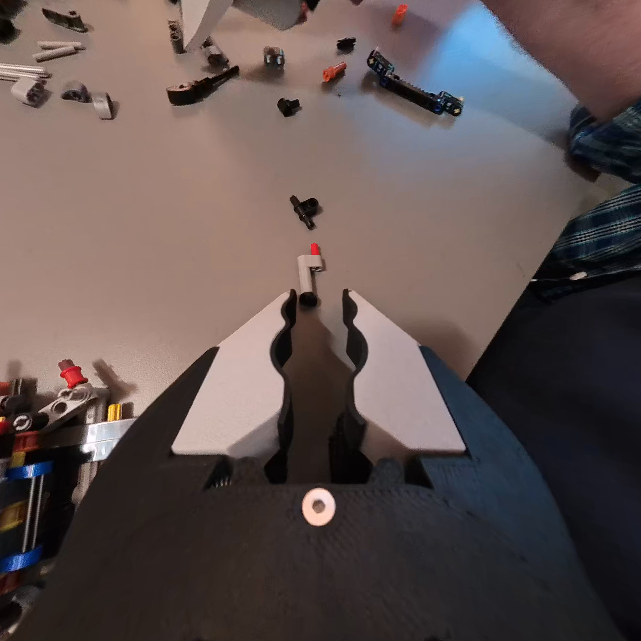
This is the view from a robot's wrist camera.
[request] Is the separation between the point at (234, 113) and the camera under 300 millimeters? Return a boolean.
[reply] True
[request] Say the depth of the point at (399, 58). Measure in mm.
[reply] 231 millimeters
[request] Find the distance between the point at (499, 227) and the camera. Measure in mm.
[reply] 203 millimeters
[request] Guess how far the point at (137, 189) is from the lens. Measure in mm.
[reply] 161 millimeters
[request] Taking depth into account, what's the distance between the point at (122, 90) and the point at (221, 358)? Measure in mm.
[reply] 208 millimeters
